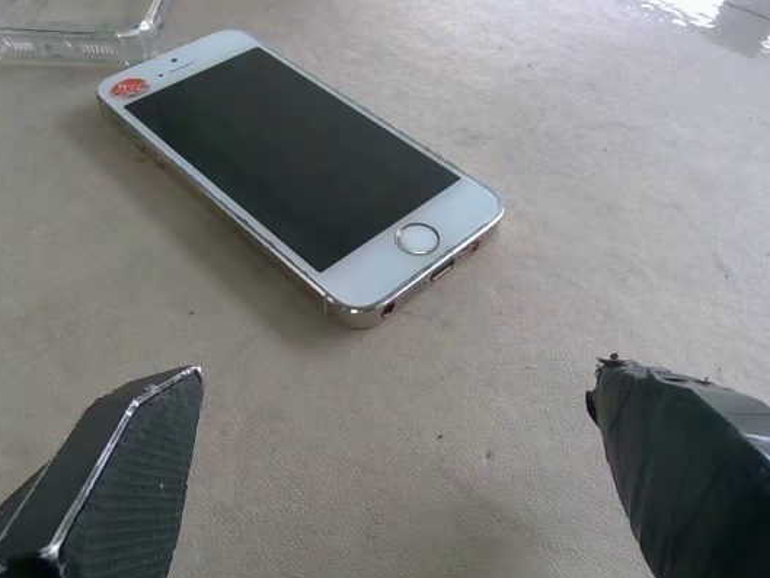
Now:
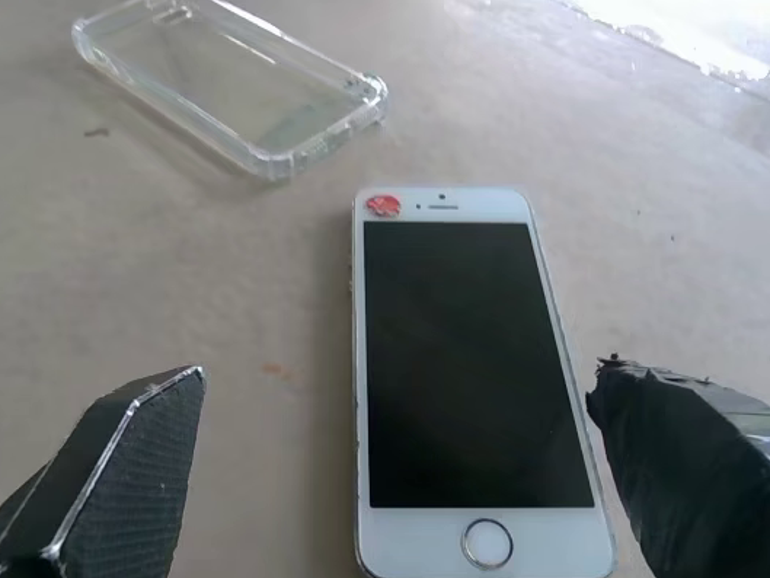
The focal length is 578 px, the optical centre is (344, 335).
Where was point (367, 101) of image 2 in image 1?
out of view
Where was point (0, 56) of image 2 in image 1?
out of view
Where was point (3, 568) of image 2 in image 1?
on the gripper
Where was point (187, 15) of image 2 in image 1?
out of view
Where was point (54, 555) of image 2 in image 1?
on the gripper
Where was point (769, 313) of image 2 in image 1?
[599, 116]
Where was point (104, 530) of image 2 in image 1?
on the gripper
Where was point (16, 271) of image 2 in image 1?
out of view
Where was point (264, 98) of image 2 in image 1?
out of view
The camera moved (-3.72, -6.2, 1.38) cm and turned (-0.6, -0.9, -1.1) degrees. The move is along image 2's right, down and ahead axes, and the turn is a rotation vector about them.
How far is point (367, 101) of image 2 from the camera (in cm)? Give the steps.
In image 1: out of view, so can't triangulate
Depth by eye ≈ 22.0 cm
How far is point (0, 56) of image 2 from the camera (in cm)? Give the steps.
In image 1: out of view, so can't triangulate
Depth by eye ≈ 23.3 cm
